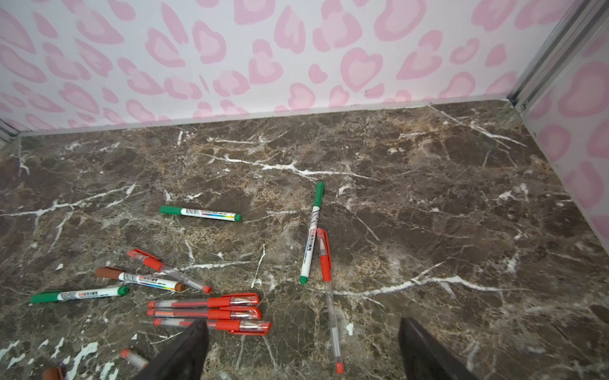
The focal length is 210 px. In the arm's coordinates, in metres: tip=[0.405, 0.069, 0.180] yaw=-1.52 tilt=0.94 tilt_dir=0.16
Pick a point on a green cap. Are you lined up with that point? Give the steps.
Green cap: at (320, 184)
Spot straight below the gripper: (322, 306)
Error right in the picture ≈ 0.004 m
Error up in the picture ≈ 0.157 m
Picture right, in the arm's axes = (cos(yaw), sin(yaw)) = (cos(-1.52), sin(-1.52)) = (0.051, -0.999)
Picture up, in the arm's axes = (-sin(yaw), cos(yaw)) = (0.999, 0.051)
Move = error right × picture right + error up × picture up = 0.004 × (0.051, -0.999) + 0.157 × (0.999, 0.051) = (0.157, 0.004) m
Goal = tip + move = (0.405, 0.069) + (0.157, 0.004) = (0.562, 0.073) m
Distance to move = √(0.157² + 0.004²) = 0.157 m
Lined up (within 0.02 m)? 0.157 ≥ 0.02, so no
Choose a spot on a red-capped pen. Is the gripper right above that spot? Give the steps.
Red-capped pen: at (231, 312)
Spot straight below the gripper: (322, 306)
Error right in the picture ≈ -0.109 m
Error up in the picture ≈ -0.004 m
Picture right, in the arm's axes = (cos(yaw), sin(yaw)) = (cos(-1.52), sin(-1.52)) = (0.051, -0.999)
Picture up, in the arm's axes = (-sin(yaw), cos(yaw)) = (0.999, 0.051)
Move = error right × picture right + error up × picture up = -0.109 × (0.051, -0.999) + (-0.004) × (0.999, 0.051) = (-0.010, 0.109) m
Goal = tip + move = (0.405, 0.069) + (-0.010, 0.109) = (0.395, 0.178) m
Distance to move = √((-0.010)² + 0.109²) = 0.109 m
Lined up (within 0.02 m)? 0.109 ≥ 0.02, so no
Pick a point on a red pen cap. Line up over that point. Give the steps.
Red pen cap: at (322, 235)
Spot straight below the gripper: (322, 306)
Error right in the picture ≈ 0.004 m
Error up in the picture ≈ 0.081 m
Picture right, in the arm's axes = (cos(yaw), sin(yaw)) = (cos(-1.52), sin(-1.52)) = (0.051, -0.999)
Picture up, in the arm's axes = (-sin(yaw), cos(yaw)) = (0.999, 0.051)
Move = error right × picture right + error up × picture up = 0.004 × (0.051, -0.999) + 0.081 × (0.999, 0.051) = (0.081, 0.000) m
Goal = tip + move = (0.405, 0.069) + (0.081, 0.000) = (0.486, 0.069) m
Distance to move = √(0.081² + 0.000²) = 0.081 m
Lined up before moving (within 0.02 m)? 0.081 ≥ 0.02, so no
